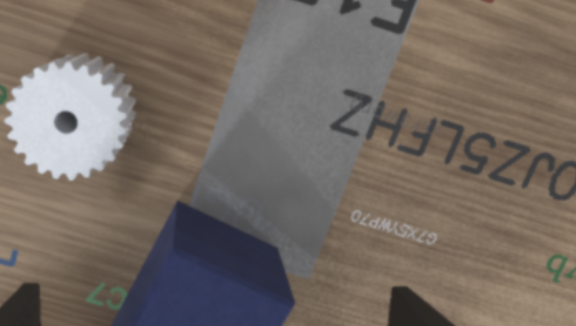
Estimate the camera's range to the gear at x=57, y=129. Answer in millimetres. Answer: 108
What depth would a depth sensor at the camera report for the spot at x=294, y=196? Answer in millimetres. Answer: 143
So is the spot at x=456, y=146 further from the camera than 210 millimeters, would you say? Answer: No.
